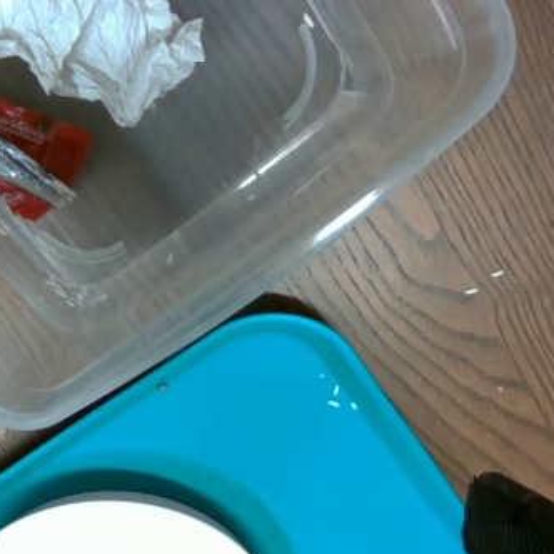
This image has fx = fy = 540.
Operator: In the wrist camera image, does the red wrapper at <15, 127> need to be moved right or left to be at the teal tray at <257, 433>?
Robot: right
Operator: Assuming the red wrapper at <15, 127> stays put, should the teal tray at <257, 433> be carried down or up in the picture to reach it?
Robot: up
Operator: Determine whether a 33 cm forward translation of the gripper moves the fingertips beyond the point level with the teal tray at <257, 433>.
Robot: yep
